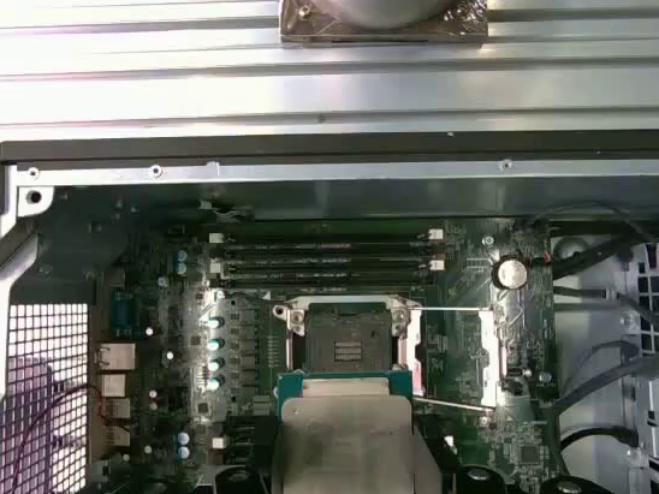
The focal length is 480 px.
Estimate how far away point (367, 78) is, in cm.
36.8
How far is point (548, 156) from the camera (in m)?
0.186
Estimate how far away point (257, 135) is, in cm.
18.8
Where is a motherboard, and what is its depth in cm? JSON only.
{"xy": [227, 305], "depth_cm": 33.2}
